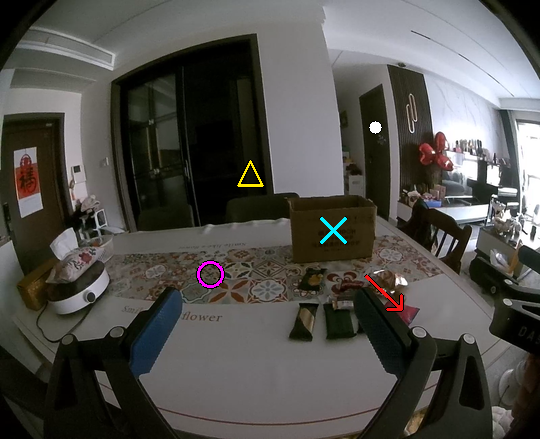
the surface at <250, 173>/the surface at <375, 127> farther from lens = the surface at <375, 127>
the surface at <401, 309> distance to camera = 0.292 m
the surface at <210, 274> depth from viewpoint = 0.546 m
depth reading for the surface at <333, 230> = 0.516 m
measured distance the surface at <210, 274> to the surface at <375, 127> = 3.402 m
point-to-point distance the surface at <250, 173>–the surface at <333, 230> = 1.373 m
